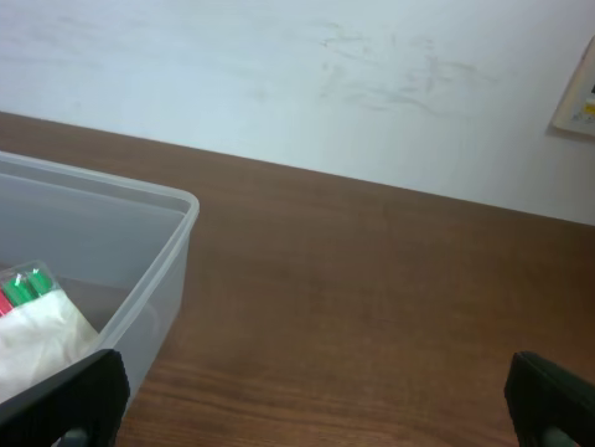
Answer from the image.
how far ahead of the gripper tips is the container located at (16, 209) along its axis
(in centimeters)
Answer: About 20.9 cm along the axis.
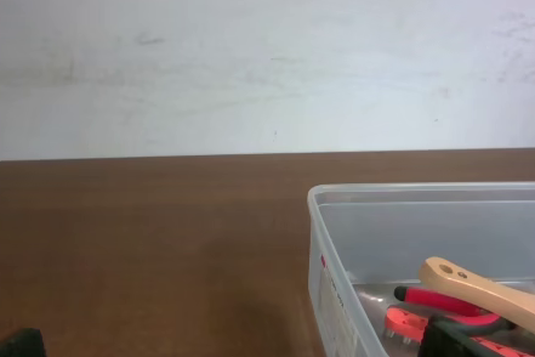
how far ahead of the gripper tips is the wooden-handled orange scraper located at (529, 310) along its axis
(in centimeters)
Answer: About 15.5 cm along the axis.
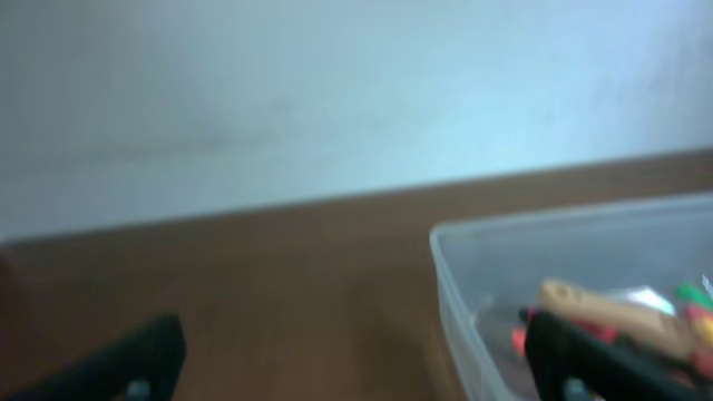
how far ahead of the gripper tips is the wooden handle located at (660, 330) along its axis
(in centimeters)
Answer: About 14.1 cm along the axis.
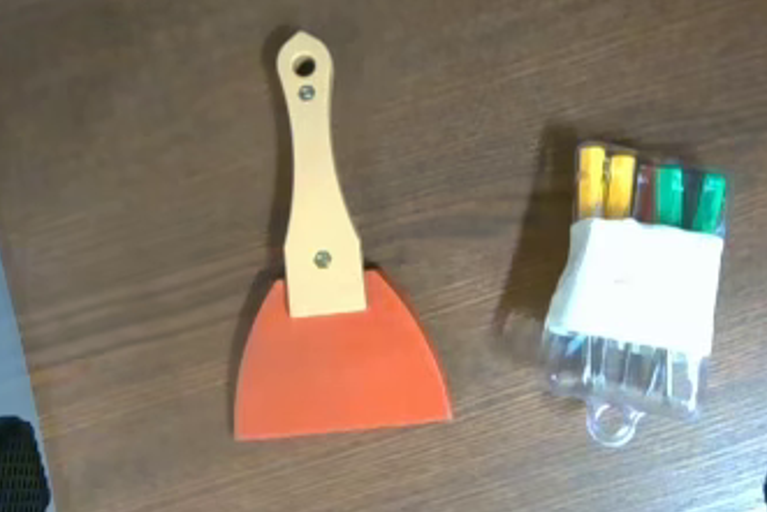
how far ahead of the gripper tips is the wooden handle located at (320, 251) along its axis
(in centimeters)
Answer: About 22.1 cm along the axis.
